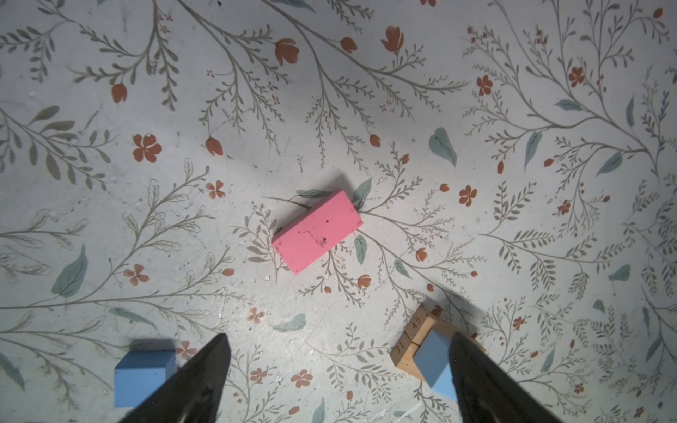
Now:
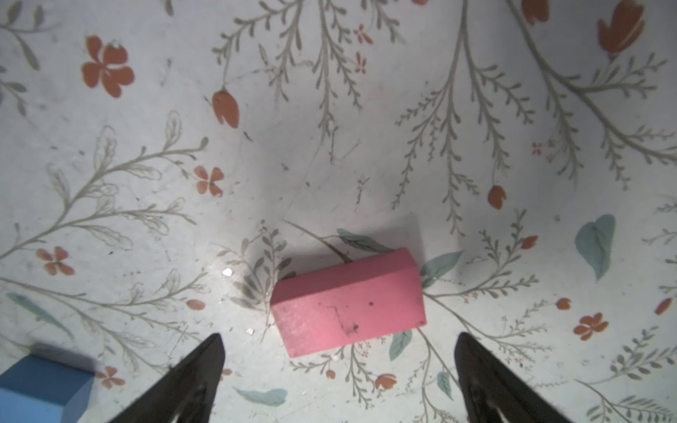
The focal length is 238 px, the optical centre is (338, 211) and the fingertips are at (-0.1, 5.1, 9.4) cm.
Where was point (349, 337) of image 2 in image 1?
[323, 247]
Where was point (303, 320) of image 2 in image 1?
[292, 246]
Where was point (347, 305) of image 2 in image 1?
[314, 227]
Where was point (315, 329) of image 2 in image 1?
[301, 249]
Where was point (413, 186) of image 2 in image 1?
[328, 151]
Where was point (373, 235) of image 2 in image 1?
[317, 187]
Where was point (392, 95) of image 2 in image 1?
[297, 109]
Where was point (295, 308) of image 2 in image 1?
[285, 240]
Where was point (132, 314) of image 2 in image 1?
[190, 294]
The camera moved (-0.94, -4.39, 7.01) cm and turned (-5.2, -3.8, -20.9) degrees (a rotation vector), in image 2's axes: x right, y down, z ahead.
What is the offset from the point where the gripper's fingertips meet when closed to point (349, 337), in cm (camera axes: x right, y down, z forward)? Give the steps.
Same point in image 1: (323, 247)
Lens distortion: small
Corrected for the turn = (323, 247) rotated by (5.2, 3.8, 20.9) degrees = (331, 221)
Parallax in y = 221 − 337 = -116 px
Pixels from centre = 221 − 211 = 10 px
Depth = (focal length × move down − pixels from centre × move ahead) ÷ parallax = (238 × (-4.39) − 10 × 7.01) ÷ (-116) = (-1044.82 − 70.1) ÷ (-116) = -1114.92 ÷ (-116) = 9.6 cm
Right of the camera ≈ 0.4 cm
Down from the camera ≈ 4.7 cm
From the fingertips = (right, down, depth) − fingertips = (0.4, 4.7, 9.6) − (-0.1, 5.1, 9.4) = (0.5, -0.4, 0.2) cm
Would closing now pinch that exact spot? yes
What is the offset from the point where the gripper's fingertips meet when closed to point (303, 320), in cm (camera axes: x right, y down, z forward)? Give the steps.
Same point in image 1: (292, 246)
Lens distortion: small
Corrected for the turn = (292, 246) rotated by (5.2, 3.8, 20.9) degrees = (303, 209)
Parallax in y = 209 − 320 = -111 px
Pixels from centre = 209 − 211 = -2 px
Depth = (focal length × move down − pixels from centre × move ahead) ÷ parallax = (238 × (-4.39) − (-2) × 7.01) ÷ (-111) = (-1044.82 − (-14.02)) ÷ (-111) = -1030.8 ÷ (-111) = 9.3 cm
Right of the camera ≈ -1.4 cm
Down from the camera ≈ 4.0 cm
From the fingertips = (right, down, depth) − fingertips = (-1.4, 4.0, 9.3) − (-0.1, 5.1, 9.4) = (-1.3, -1.1, -0.1) cm
Would closing now pinch that exact spot? maybe
